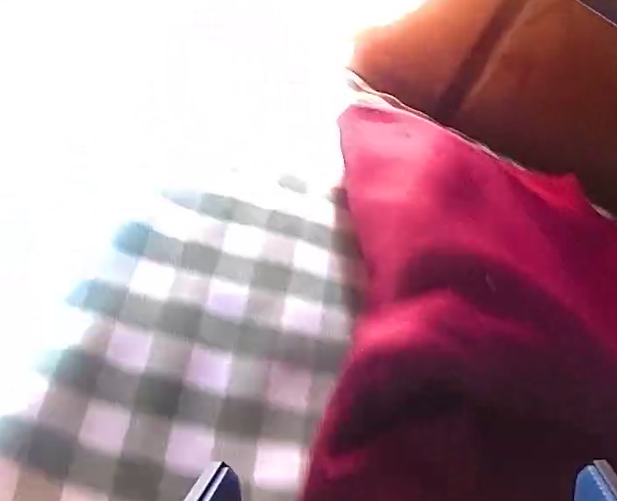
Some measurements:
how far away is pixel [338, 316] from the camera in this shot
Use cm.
22.6 cm
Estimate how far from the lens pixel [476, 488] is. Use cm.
16.9 cm
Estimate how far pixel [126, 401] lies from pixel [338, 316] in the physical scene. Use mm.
96 mm
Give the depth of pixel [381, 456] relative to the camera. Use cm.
16.4 cm
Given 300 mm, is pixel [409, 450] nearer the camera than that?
yes
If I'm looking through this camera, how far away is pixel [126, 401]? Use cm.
17.5 cm
